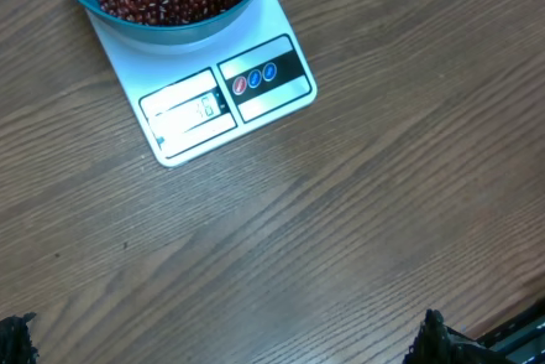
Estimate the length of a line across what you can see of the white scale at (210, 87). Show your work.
Real size: about 15.1 cm
Edge pixels: (127, 94), (287, 20)
Apparent size = sqrt((287 - 127)^2 + (94 - 20)^2) = 176 px
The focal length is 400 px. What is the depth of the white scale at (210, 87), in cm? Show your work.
Depth = focal length * real size / apparent size = 400 * 15.1 / 176 = 34.3 cm
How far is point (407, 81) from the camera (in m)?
0.37
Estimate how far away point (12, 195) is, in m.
0.34
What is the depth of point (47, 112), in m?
0.35
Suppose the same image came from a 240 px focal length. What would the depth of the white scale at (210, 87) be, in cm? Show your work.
Depth = focal length * real size / apparent size = 240 * 15.1 / 176 = 20.6 cm
